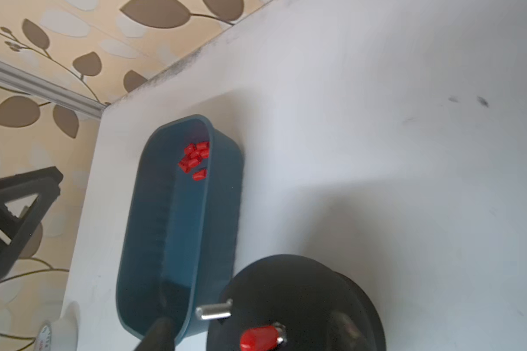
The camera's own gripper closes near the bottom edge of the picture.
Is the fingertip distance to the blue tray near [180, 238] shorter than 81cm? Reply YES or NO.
YES
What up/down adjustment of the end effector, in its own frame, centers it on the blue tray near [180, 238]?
19.1cm down
